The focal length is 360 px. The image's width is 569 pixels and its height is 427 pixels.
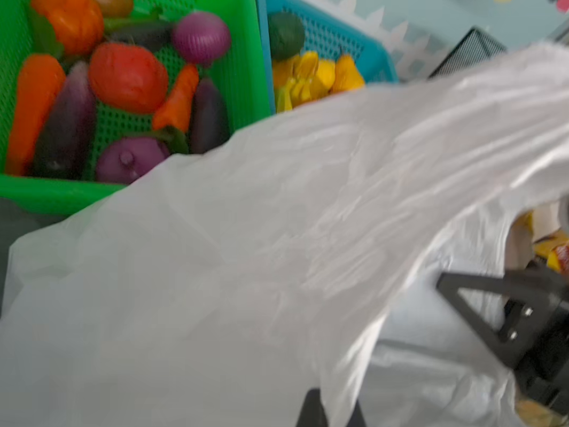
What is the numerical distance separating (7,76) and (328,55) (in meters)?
0.446

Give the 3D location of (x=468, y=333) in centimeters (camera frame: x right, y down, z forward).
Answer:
(14.5, 8.8, 26.7)

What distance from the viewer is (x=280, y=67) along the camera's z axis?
546 mm

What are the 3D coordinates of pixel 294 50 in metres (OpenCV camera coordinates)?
(0.018, -0.232, 0.542)

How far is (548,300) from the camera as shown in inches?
8.92

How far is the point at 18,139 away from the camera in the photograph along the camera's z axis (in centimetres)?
36.6

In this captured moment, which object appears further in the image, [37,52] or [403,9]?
[403,9]

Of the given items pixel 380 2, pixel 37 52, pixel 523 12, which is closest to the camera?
pixel 37 52

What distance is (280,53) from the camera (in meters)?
0.542

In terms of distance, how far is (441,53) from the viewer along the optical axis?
0.691 metres

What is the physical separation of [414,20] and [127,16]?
467 mm

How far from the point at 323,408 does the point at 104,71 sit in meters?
0.395

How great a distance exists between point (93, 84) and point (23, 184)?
152mm

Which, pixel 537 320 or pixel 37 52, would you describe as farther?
pixel 37 52

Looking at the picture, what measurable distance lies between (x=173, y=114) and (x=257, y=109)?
3.78 inches

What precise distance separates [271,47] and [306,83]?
0.081 meters

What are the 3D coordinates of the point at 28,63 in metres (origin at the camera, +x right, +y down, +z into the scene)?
(-0.253, -0.142, 0.393)

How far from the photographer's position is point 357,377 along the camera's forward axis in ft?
0.303

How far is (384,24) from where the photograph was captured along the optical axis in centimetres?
62.6

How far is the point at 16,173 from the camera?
35.7 centimetres

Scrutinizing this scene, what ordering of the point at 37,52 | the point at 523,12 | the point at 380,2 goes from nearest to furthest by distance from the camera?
1. the point at 37,52
2. the point at 380,2
3. the point at 523,12

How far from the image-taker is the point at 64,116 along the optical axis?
1.226 ft

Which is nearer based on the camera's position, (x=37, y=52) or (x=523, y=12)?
(x=37, y=52)
